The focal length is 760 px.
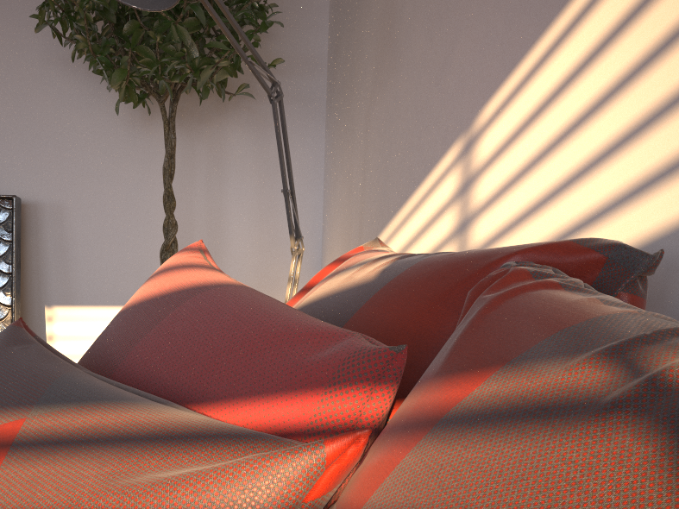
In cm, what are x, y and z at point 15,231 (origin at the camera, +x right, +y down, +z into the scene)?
(-108, -8, 251)

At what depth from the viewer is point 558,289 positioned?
0.62m

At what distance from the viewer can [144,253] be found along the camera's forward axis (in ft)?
9.10

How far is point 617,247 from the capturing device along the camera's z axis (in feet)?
2.36

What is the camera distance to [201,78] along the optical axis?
7.26 feet

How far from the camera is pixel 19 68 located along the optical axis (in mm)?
2635

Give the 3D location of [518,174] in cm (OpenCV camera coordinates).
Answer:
(27, -12, 118)

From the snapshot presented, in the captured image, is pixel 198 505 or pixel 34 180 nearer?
pixel 198 505

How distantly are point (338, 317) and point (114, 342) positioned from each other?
289 millimetres

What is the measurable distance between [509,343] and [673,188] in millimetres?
384

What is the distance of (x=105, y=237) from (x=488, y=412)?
97.4 inches

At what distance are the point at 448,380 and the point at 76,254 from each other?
7.92ft

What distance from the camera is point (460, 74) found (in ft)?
4.74

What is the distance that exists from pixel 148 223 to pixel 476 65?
170cm

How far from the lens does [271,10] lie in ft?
9.13

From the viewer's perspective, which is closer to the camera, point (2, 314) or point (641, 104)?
point (641, 104)

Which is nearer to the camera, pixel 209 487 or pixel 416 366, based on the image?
pixel 209 487

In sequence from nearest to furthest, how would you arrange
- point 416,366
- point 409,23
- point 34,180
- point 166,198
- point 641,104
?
point 416,366 < point 641,104 < point 409,23 < point 166,198 < point 34,180

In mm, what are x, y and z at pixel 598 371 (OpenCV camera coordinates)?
(144, 65, 431)

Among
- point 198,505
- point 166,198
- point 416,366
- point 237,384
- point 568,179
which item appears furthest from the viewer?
point 166,198

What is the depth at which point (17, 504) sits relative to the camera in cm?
55

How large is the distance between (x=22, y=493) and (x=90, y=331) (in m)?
2.30

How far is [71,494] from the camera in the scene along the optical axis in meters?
0.54
